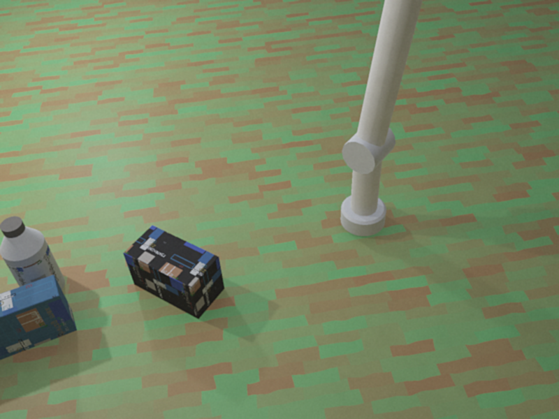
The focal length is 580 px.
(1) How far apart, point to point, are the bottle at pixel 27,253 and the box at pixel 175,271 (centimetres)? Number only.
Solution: 21.0
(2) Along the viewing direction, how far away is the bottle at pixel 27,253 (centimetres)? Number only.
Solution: 81.4
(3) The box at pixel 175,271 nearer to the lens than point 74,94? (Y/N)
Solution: Y
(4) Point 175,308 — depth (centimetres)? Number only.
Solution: 86.2
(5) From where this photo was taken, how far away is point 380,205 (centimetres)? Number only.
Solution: 94.8
